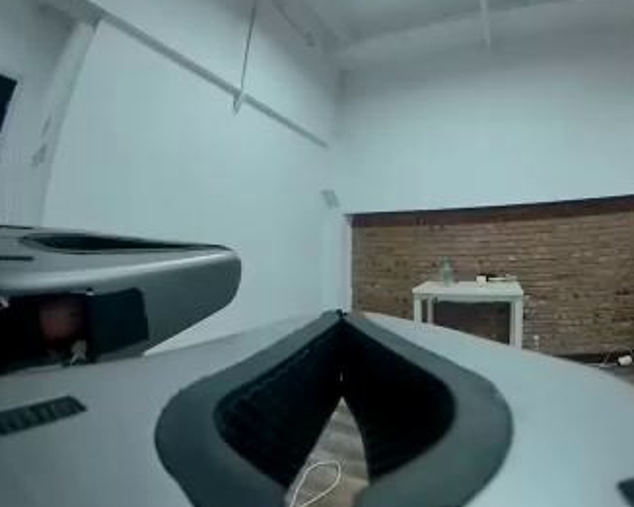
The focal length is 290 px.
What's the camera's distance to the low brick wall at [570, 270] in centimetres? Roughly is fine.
207 cm
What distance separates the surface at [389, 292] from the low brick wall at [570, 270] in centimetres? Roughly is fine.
167 cm
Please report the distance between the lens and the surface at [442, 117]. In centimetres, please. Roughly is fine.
249 cm
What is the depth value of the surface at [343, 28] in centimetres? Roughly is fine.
239 cm
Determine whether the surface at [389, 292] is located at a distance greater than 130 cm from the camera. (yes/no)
Yes
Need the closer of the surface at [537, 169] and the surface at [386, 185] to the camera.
The surface at [537, 169]
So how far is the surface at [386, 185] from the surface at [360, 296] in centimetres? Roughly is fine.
118 cm
